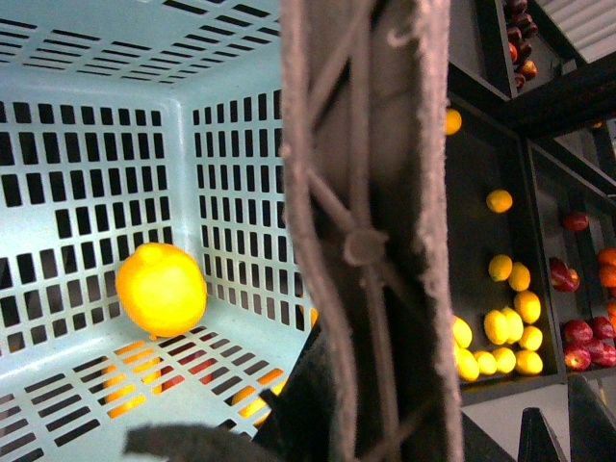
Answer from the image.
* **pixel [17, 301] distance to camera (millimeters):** 262
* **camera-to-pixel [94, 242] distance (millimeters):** 288
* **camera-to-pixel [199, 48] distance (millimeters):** 226
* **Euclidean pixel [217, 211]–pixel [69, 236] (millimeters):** 109
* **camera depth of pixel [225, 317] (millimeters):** 331
